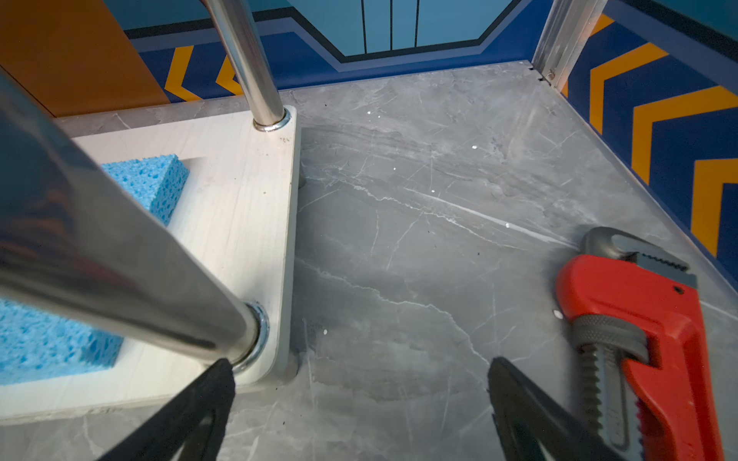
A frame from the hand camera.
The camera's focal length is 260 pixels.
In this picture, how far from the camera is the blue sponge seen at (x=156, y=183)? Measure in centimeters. roughly 15.9 cm
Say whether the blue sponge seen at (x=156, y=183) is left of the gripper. yes
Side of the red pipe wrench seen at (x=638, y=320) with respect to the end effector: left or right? right
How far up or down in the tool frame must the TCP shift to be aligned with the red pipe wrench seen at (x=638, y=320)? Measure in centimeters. 2.0 cm down
